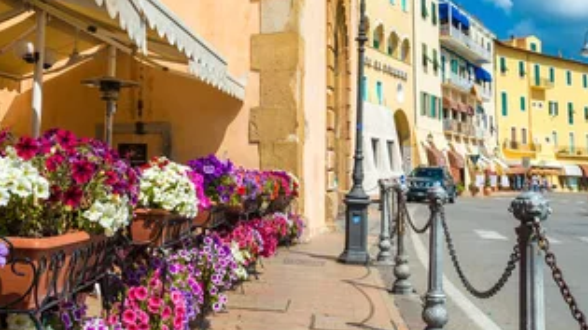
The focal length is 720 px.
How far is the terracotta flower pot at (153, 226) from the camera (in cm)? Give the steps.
Opposite edges: (129, 226), (166, 226)
True size ~ 21.5 cm
Apparent size = 166 - 129 = 37 px
Distance = focal length * true size / apparent size = 720 * 21.5 / 37 = 418.4 cm
